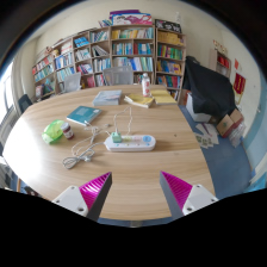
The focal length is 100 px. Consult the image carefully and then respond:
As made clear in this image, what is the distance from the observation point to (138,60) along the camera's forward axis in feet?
5.25

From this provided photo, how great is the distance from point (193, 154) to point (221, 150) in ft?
4.79

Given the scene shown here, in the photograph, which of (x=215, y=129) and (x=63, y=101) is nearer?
(x=63, y=101)

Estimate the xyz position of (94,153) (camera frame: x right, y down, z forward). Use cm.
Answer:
(-18.2, 9.2, 45.7)

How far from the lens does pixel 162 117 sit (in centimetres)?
65.0

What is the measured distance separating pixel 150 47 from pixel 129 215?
7.383ft

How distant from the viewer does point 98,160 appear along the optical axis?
0.43 meters

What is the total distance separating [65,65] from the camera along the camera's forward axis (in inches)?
58.80

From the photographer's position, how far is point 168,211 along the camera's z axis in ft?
0.88

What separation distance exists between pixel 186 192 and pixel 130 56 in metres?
2.16

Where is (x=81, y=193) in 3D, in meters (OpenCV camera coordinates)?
(-0.055, 0.063, 0.085)

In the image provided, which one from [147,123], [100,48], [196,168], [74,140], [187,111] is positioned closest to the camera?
[196,168]

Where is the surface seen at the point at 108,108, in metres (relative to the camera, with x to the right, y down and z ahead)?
(-0.191, -0.188, 0.740)

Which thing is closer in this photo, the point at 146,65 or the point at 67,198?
the point at 67,198

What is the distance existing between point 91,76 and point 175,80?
1.78m

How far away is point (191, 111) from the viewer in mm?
1911

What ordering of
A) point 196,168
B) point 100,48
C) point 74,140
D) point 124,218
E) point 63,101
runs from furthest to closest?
point 100,48
point 63,101
point 74,140
point 196,168
point 124,218

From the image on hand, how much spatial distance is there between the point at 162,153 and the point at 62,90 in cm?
256.1

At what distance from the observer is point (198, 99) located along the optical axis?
154.6 centimetres

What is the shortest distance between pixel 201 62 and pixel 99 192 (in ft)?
9.54

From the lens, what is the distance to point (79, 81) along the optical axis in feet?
5.51

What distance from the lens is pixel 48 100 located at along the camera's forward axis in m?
1.04

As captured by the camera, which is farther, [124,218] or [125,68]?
[125,68]
